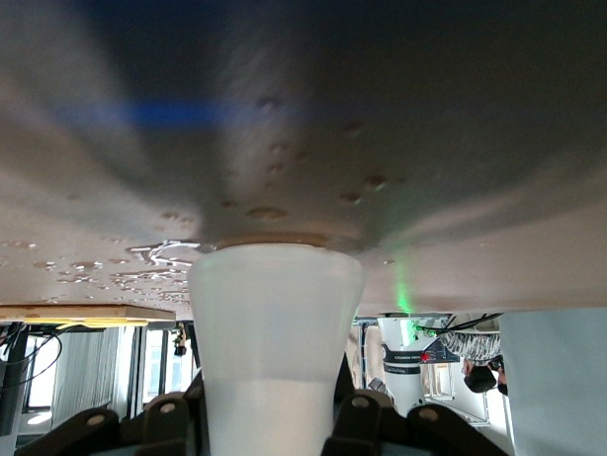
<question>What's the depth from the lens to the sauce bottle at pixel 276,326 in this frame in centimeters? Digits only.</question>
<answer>11.8</answer>
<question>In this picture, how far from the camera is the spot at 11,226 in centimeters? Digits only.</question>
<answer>10.9</answer>
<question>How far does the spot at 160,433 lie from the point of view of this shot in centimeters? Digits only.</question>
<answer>10.2</answer>
